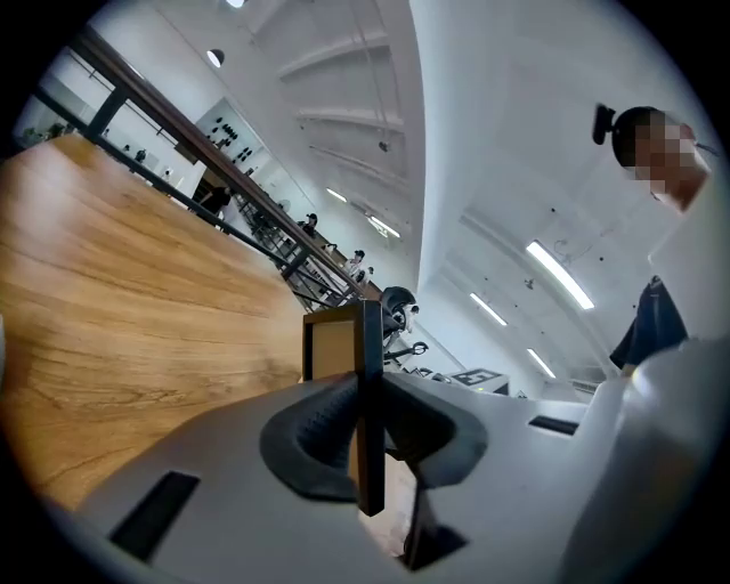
The distance from the camera to the surface at (473, 327) is 4.77 m.
Between the surface at (444, 291) and the surface at (408, 379), the nearer to the camera turns out to be the surface at (408, 379).
The distance between the lens and the surface at (353, 232) is 5.56 m.
The surface at (452, 212) has a depth from the camera of 2.54 m.
The surface at (382, 254) sits 5.40 m from the camera.
